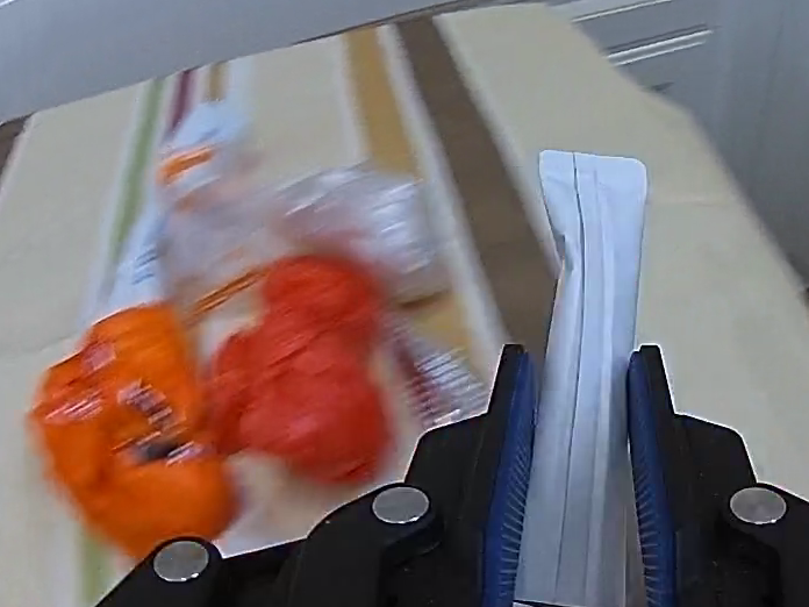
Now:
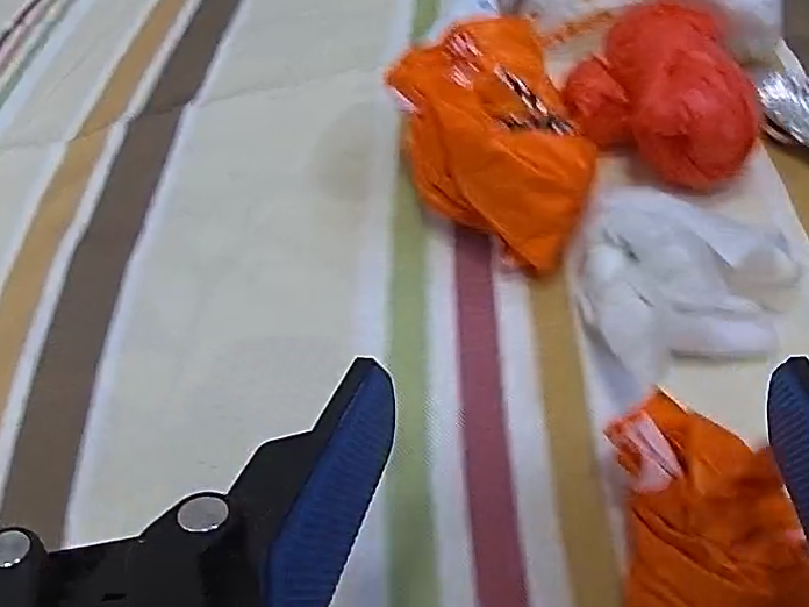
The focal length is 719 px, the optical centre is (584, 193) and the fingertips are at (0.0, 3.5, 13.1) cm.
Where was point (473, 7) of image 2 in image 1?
[129, 282]
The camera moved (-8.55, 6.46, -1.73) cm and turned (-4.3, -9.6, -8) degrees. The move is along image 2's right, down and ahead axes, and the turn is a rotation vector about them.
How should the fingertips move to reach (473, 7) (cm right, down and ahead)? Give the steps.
Match in image 1: (129, 282)
Lens distortion: too large to triangulate
Depth ≈ 26.9 cm
Right of the camera ≈ -4.3 cm
Down from the camera ≈ -7.2 cm
Offset = (right, down, depth) - fingertips = (-4.3, -7.2, 26.9) - (0.0, 3.5, 13.1) = (-4.3, -10.7, 13.8) cm
Is that point where the fingertips would close? no
